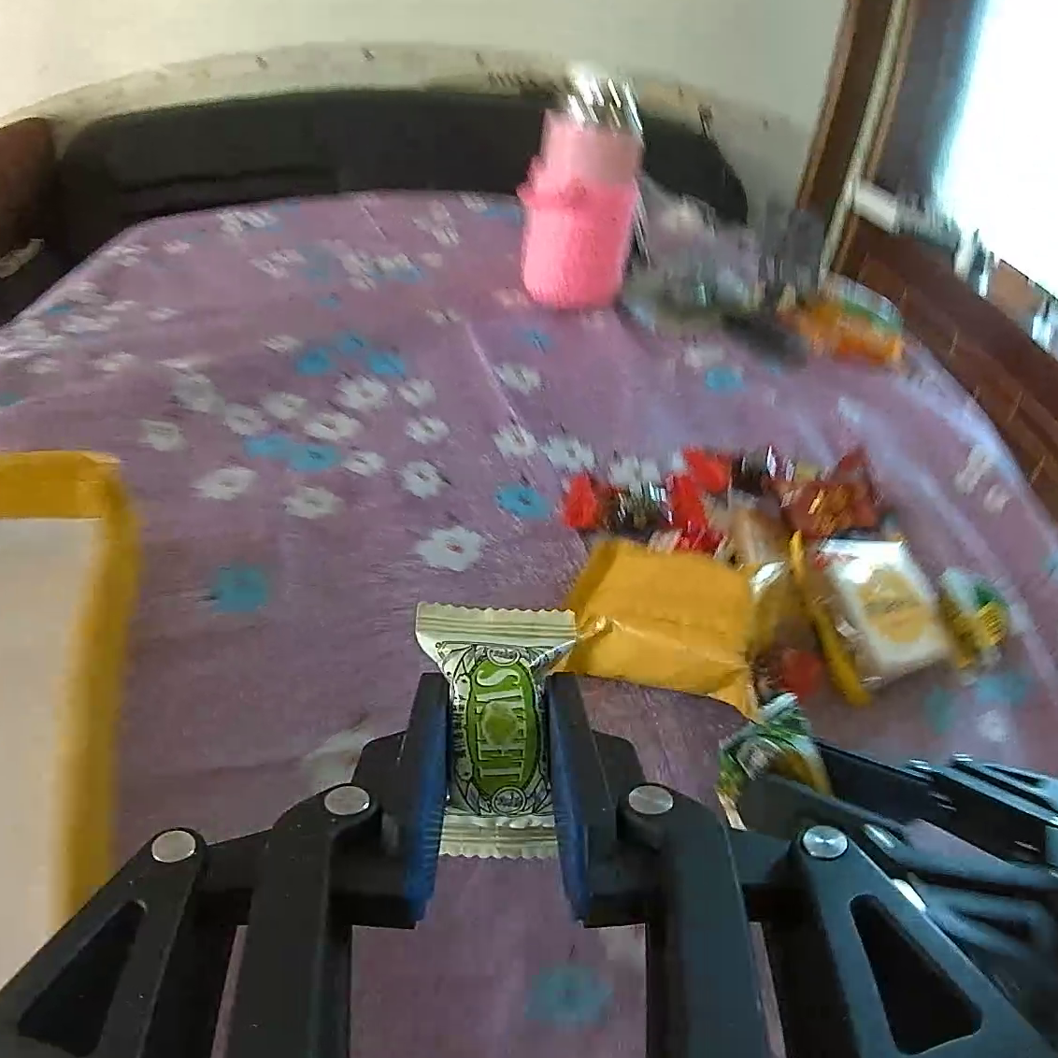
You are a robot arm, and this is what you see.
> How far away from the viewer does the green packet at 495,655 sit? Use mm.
About 113 millimeters.
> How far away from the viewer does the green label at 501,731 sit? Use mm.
About 103 millimeters.
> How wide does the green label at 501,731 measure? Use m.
About 0.014 meters.
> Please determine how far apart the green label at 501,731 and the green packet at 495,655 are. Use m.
About 0.016 meters.
